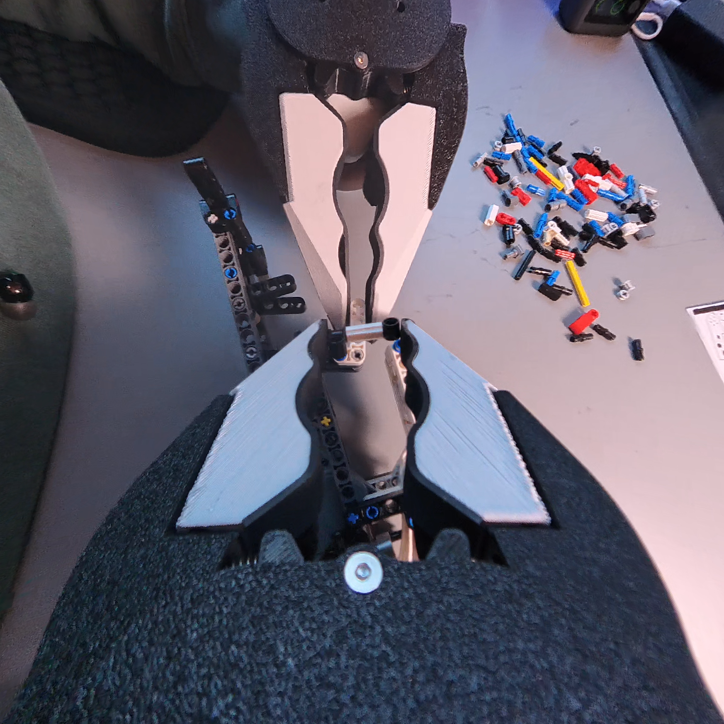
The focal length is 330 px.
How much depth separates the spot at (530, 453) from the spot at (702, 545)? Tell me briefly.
About 136 mm further away.
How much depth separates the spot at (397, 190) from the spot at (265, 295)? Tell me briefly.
About 27 mm further away.
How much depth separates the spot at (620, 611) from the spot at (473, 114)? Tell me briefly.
About 253 mm further away.
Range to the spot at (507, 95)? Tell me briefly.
The depth is 316 mm.
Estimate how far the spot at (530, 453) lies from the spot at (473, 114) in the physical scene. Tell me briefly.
Straight line: 345 mm.
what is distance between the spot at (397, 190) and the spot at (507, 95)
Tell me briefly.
It comes to 281 mm.
